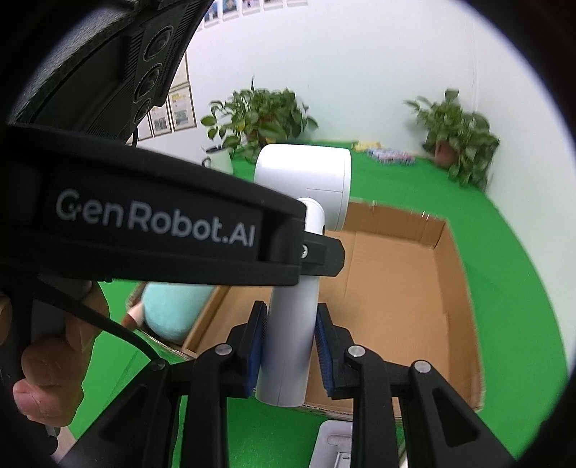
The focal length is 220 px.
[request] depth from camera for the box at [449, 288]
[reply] around 279 mm
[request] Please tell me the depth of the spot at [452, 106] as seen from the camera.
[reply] around 572 mm
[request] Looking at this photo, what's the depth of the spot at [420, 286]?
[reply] around 317 mm
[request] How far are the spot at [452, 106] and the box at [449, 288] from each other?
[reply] around 790 mm
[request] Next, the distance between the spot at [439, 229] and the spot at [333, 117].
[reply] around 786 mm
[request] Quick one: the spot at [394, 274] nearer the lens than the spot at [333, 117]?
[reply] yes
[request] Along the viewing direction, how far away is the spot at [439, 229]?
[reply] around 350 mm
